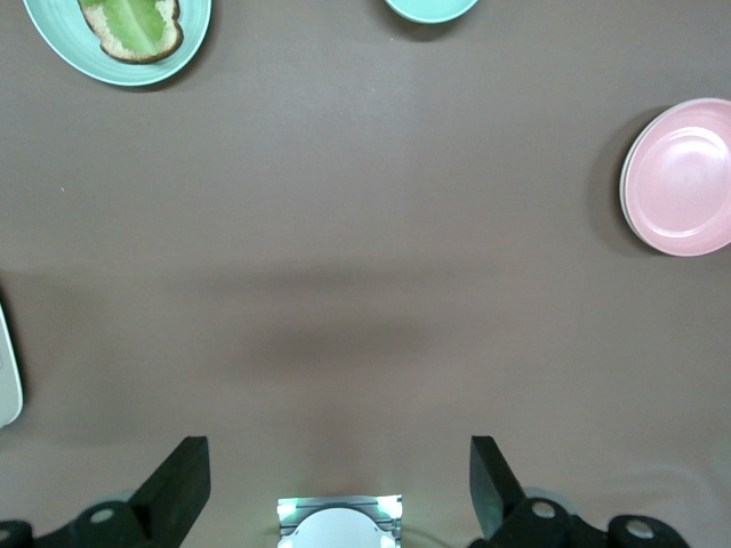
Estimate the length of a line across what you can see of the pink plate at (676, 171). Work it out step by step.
Real size ≈ 19.4 cm
Edge pixels: (675, 106), (675, 255)
Size in pixels = 255 − 106 = 149 px
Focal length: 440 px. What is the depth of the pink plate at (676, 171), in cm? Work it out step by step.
Depth = focal length × real size / size in pixels = 440 × 19.4 / 149 = 57.3 cm
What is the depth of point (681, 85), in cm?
56.3
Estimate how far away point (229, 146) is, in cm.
54.7
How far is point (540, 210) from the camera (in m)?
0.593
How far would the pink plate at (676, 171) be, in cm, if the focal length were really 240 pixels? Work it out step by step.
Depth = focal length × real size / size in pixels = 240 × 19.4 / 149 = 31.2 cm
